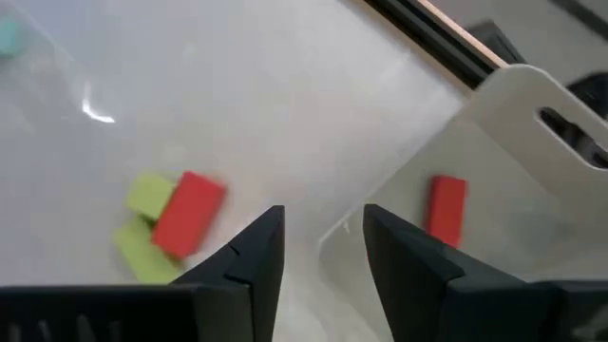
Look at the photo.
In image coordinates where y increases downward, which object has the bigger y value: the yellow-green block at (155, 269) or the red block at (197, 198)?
the yellow-green block

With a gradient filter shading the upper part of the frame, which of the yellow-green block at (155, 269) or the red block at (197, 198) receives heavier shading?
the red block

